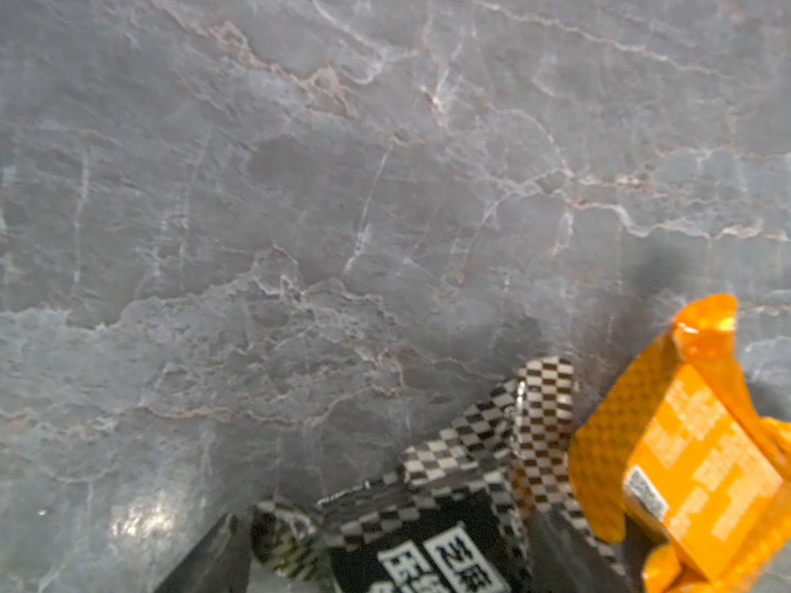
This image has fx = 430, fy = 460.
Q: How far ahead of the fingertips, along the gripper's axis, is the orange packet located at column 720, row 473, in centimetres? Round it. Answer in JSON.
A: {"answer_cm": 1}
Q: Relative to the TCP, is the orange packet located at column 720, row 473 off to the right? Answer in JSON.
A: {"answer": true}
